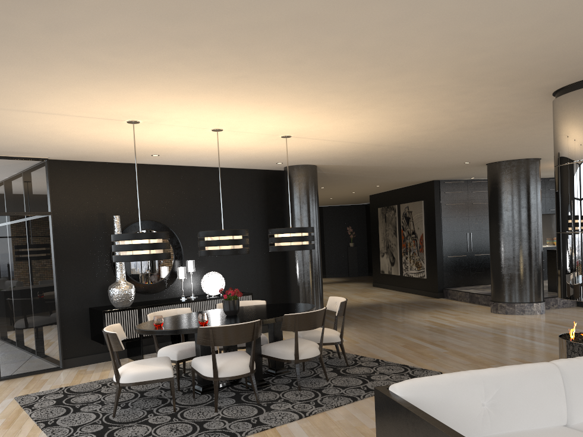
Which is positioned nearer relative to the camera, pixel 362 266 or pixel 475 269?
pixel 475 269

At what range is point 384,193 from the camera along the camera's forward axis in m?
14.7

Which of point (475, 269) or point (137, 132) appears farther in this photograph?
point (475, 269)

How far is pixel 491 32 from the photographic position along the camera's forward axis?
10.7 ft

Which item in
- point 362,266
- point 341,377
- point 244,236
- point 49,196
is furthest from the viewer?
point 362,266

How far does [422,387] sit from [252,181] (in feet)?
21.2

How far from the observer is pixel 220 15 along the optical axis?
285 centimetres

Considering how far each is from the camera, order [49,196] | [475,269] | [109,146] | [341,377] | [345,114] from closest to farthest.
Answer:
[345,114], [341,377], [109,146], [49,196], [475,269]

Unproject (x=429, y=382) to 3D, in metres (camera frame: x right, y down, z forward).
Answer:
(0.70, 0.83, 2.60)

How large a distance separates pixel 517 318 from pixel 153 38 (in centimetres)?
783

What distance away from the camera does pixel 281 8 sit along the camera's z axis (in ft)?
9.21

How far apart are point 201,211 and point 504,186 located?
209 inches

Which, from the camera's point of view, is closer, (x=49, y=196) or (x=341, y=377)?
(x=341, y=377)

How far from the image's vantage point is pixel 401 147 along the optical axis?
7.36 meters

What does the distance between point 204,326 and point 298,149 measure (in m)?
3.23

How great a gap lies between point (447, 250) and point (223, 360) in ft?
27.6

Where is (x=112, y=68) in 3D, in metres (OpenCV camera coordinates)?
(-1.18, -0.99, 3.58)

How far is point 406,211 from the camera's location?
13.4 m

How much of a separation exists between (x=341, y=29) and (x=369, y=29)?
0.17 meters

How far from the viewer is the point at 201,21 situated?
9.55 feet

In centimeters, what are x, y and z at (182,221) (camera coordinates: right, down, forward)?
(-163, 5, 793)

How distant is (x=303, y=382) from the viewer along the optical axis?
5.46 meters

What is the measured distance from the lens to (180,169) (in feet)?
26.1
